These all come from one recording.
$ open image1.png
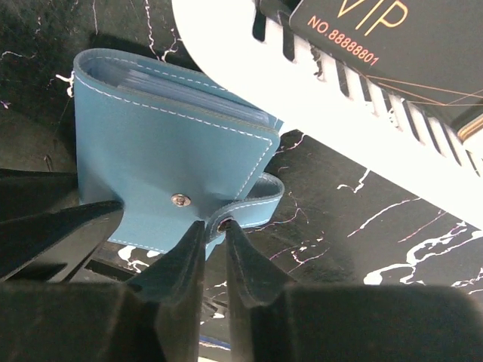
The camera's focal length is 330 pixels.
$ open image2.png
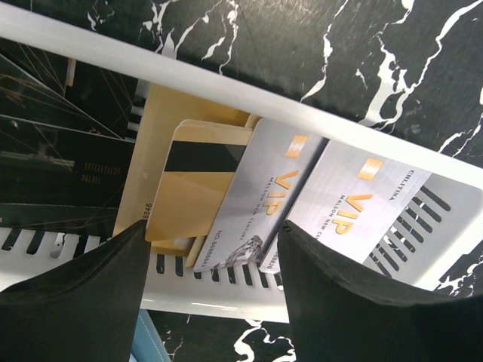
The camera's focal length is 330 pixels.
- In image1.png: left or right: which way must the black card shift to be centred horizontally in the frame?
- Left
